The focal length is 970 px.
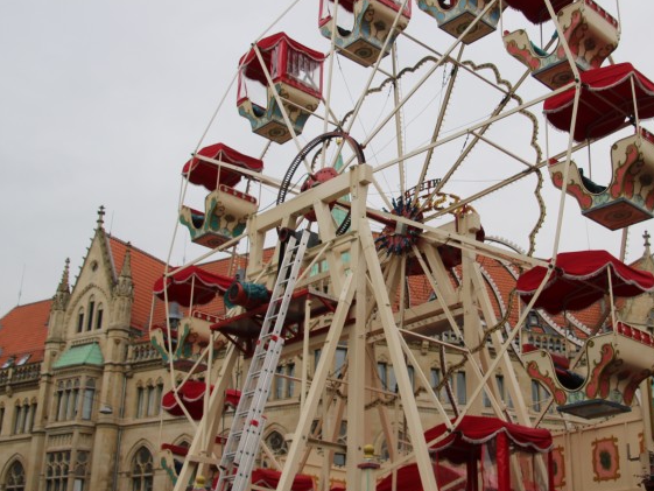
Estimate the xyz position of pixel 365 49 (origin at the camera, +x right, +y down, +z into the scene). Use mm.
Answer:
(787, -4008, 19807)

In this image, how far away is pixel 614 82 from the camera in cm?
1497

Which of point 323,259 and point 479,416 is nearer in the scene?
point 479,416

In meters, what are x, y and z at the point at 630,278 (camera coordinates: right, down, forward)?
(4.59, 0.50, 14.56)

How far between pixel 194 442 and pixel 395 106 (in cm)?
774

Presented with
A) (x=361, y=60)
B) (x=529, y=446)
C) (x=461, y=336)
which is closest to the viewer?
(x=529, y=446)

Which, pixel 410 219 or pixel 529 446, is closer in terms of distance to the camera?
pixel 529 446

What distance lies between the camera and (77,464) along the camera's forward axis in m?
41.3

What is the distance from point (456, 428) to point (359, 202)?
3.89 metres

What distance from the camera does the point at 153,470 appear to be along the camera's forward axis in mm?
40609

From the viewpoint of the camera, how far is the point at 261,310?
15644 millimetres

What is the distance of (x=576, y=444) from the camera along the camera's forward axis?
16297 millimetres

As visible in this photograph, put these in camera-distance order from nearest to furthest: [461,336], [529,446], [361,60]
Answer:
[529,446], [461,336], [361,60]

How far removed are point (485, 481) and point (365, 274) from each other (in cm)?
364

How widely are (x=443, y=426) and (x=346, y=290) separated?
2.63m

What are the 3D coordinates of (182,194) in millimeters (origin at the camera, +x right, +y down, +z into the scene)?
(-3164, -1127, 21473)

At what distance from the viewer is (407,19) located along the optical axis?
20.0 m

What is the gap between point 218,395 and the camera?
16.0 m

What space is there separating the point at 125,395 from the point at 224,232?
23532mm

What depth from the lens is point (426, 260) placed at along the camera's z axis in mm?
18429

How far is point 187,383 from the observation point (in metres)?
18.9

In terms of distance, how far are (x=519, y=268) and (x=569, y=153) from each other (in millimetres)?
3319
